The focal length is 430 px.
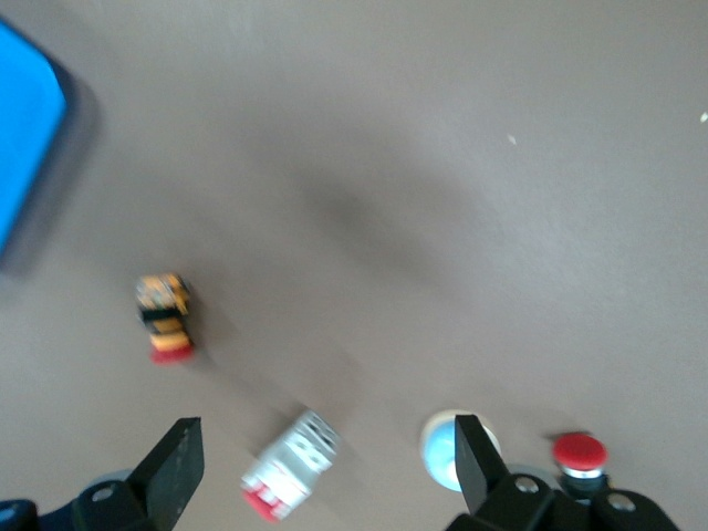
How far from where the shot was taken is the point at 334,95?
0.343m

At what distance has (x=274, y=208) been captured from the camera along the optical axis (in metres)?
0.369

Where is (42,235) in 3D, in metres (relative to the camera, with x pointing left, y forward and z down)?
(0.314, 0.423, -0.032)

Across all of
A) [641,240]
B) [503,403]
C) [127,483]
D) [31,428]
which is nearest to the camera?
[127,483]

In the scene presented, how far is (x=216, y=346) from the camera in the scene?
405 millimetres

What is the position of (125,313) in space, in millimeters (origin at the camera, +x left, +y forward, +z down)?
(228, 420, 46)

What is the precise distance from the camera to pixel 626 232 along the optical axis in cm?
31.6

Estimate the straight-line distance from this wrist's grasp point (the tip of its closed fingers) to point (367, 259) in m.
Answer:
0.208

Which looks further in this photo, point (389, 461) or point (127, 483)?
point (389, 461)

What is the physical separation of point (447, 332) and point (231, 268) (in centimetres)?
19.8

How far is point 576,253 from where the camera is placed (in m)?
0.326

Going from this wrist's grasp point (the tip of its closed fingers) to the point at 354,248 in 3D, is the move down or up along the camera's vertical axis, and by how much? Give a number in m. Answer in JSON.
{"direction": "up", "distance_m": 0.076}

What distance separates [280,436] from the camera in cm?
40.8

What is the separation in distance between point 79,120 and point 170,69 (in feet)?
0.349

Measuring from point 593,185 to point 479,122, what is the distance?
9.7 cm

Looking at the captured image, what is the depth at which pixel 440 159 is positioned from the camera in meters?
0.335

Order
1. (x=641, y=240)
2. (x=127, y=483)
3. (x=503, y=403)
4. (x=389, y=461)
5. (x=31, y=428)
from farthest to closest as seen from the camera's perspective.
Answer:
1. (x=31, y=428)
2. (x=389, y=461)
3. (x=503, y=403)
4. (x=641, y=240)
5. (x=127, y=483)

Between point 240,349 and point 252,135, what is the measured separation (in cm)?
19.3

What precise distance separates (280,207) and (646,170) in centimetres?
28.3

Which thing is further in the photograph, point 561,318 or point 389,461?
point 389,461

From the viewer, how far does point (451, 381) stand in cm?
36.4

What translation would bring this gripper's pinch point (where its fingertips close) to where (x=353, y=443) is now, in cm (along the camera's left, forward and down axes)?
(-0.8, 23.0, 10.2)

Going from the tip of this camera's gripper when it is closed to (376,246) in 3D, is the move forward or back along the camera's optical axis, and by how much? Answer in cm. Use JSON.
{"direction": "forward", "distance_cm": 19.3}

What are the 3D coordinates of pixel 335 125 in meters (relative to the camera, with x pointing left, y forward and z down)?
(0.017, 0.347, -0.115)

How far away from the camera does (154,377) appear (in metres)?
0.426

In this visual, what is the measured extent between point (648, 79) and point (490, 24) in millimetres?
117

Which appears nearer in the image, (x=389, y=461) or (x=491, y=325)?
(x=491, y=325)
